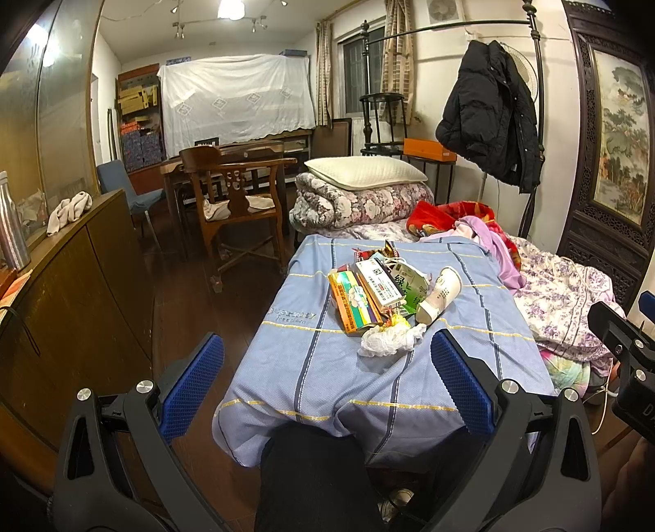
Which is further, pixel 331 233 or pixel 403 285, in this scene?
pixel 331 233

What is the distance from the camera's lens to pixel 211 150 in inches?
37.60

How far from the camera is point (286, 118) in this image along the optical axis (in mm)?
2956

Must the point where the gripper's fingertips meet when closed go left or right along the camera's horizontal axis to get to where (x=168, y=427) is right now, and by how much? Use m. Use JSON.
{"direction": "left", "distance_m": 0.050}

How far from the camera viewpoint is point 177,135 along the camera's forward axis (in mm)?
2327

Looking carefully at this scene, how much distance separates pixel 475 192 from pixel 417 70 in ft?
3.838

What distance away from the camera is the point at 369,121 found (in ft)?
6.535

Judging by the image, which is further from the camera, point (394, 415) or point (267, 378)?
point (267, 378)

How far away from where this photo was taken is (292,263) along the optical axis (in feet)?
2.046

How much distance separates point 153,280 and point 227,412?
1.570m

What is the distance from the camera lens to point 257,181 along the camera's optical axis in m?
2.534

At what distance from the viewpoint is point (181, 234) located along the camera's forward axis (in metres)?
1.619

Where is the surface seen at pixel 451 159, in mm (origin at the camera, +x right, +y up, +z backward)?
(844, 704, -1483)

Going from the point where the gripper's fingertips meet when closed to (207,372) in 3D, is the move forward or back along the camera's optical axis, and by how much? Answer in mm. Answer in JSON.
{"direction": "back", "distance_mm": 41}

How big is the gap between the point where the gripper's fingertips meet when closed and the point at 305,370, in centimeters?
23.6

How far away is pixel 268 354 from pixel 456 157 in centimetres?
177.0

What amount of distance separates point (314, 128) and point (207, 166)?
2.613 metres

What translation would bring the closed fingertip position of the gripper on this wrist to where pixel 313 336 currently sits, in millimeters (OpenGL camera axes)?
(-24, -84, -262)

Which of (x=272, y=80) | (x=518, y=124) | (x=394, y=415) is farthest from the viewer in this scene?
(x=272, y=80)

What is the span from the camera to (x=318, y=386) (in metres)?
0.308

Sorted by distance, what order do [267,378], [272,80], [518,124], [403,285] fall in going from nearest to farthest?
[267,378] < [403,285] < [518,124] < [272,80]

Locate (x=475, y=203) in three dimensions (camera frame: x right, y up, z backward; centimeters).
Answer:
(75.5, 30.3, -111.7)

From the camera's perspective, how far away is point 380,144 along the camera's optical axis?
177.8 cm

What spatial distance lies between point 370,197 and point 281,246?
571 millimetres

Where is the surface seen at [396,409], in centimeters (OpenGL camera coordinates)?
(8.6, -18.7, -27.3)

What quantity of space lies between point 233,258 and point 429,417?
4.635 ft

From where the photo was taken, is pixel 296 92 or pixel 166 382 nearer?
pixel 166 382
